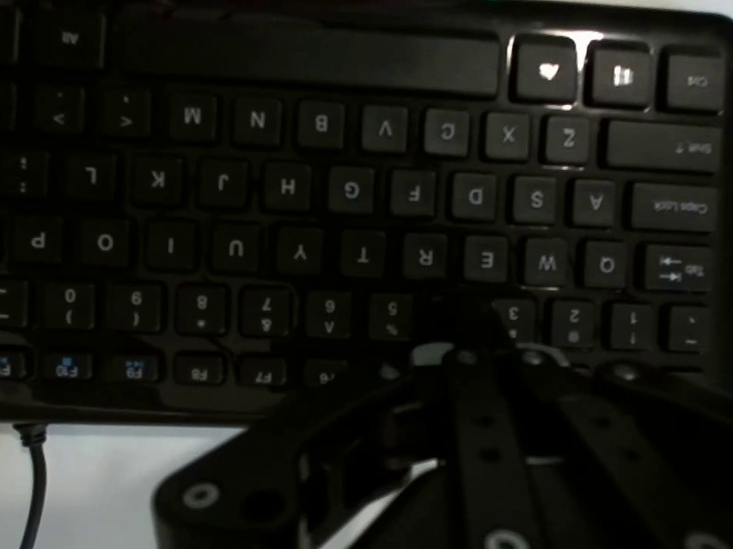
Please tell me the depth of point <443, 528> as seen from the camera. ~8.1cm
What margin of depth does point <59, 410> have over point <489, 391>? ~5.8cm
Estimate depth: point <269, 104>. ~16.6cm
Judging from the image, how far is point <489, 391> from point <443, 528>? ~3.4cm
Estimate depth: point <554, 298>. ~17.6cm
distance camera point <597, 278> ~17.5cm
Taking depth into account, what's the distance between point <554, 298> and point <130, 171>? ~13.5cm
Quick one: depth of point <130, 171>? ~16.6cm
